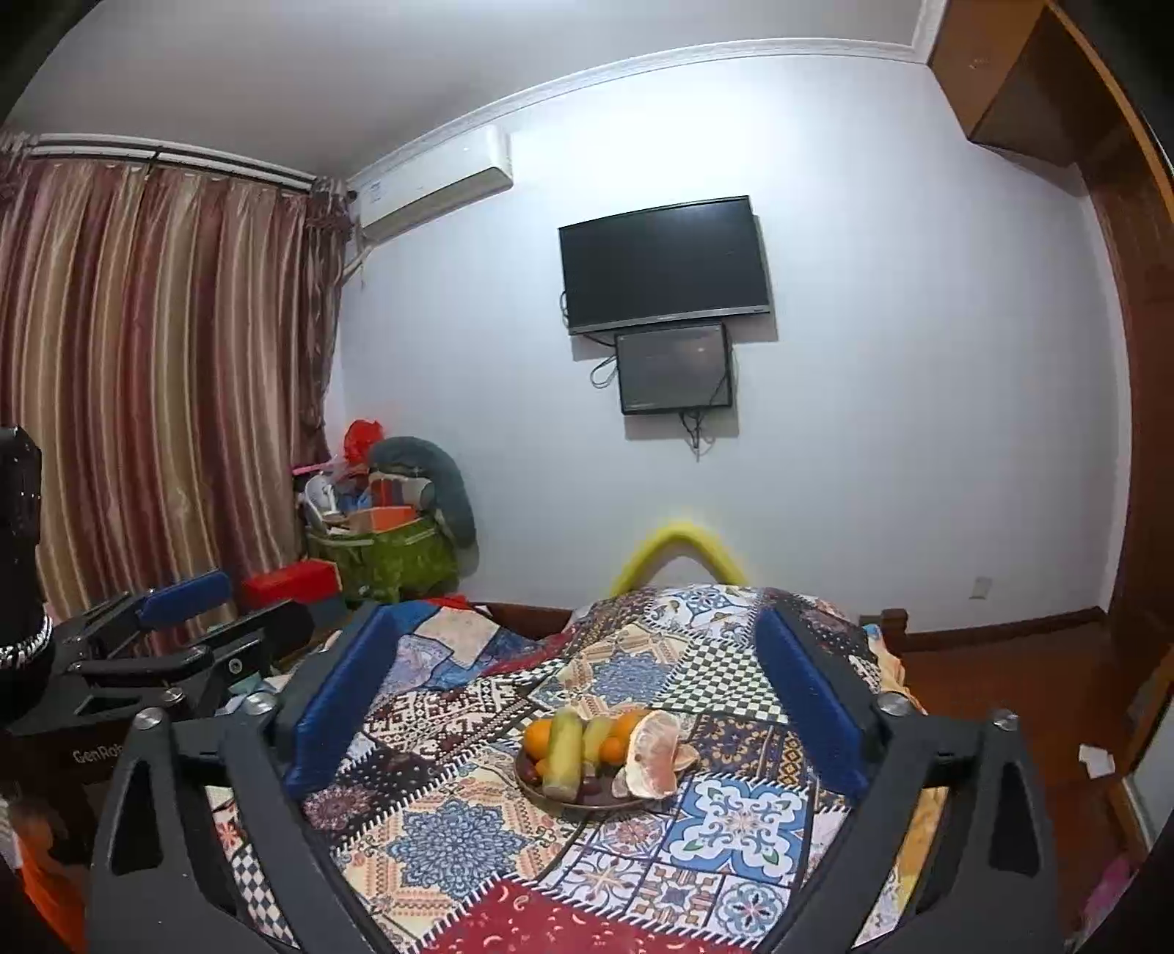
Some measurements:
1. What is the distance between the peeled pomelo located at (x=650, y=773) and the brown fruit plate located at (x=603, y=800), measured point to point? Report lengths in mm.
approx 57 millimetres
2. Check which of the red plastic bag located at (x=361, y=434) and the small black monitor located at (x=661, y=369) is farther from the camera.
The red plastic bag, by depth.
